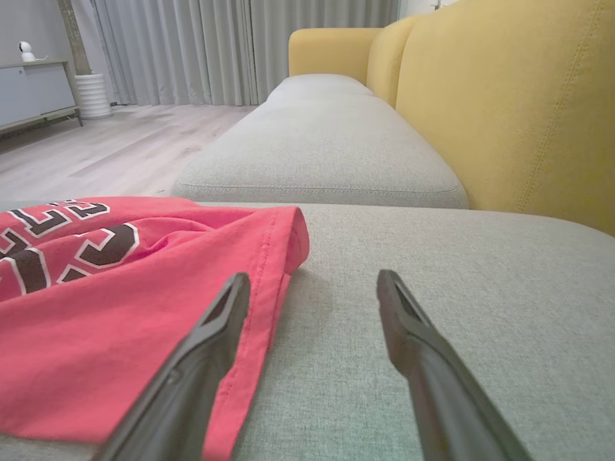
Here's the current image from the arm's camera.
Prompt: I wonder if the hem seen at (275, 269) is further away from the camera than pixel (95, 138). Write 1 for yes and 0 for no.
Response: 0

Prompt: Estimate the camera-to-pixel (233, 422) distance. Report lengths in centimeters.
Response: Approx. 14.0 centimeters

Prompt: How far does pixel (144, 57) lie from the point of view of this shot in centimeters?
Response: Approx. 342.3 centimeters

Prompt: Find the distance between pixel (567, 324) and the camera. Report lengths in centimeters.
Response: Approx. 20.5 centimeters

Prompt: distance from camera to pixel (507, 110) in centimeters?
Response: Approx. 52.3 centimeters

